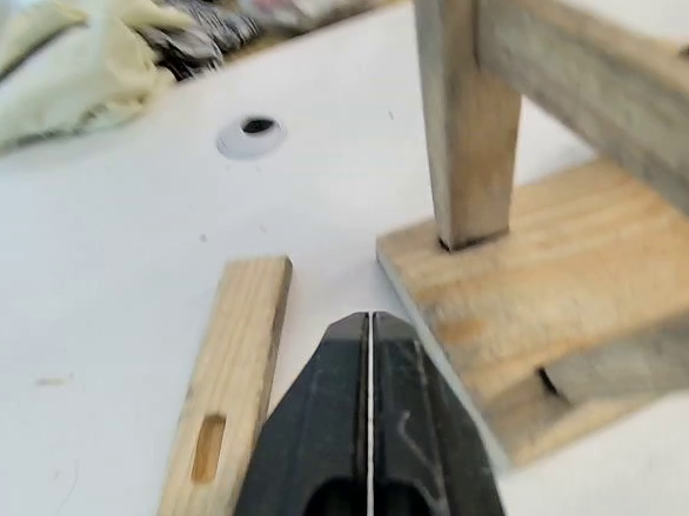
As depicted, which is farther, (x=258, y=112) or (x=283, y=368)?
(x=258, y=112)

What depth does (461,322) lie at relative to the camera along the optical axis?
0.560 ft

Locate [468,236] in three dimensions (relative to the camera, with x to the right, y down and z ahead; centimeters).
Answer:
(6.9, -1.1, 19.5)

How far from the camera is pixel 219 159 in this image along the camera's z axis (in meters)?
0.318

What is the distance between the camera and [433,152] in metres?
0.171

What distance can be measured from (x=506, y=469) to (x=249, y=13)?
0.557 metres

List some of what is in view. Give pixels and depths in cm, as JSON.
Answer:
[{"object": "loose leg", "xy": [222, 390], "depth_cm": 17.9}]

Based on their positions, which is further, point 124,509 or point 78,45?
point 78,45

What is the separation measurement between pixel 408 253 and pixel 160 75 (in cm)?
31.5

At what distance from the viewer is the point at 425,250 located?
202mm

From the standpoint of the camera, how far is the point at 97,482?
0.572ft

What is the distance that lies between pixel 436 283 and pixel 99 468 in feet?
0.648

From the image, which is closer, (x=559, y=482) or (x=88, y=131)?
(x=559, y=482)

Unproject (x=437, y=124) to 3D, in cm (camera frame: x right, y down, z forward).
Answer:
(4.0, -5.7, 15.5)

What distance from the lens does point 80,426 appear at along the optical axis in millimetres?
193

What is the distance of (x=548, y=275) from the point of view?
180 mm

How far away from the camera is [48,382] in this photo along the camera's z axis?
211 millimetres

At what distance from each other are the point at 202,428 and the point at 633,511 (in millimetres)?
197
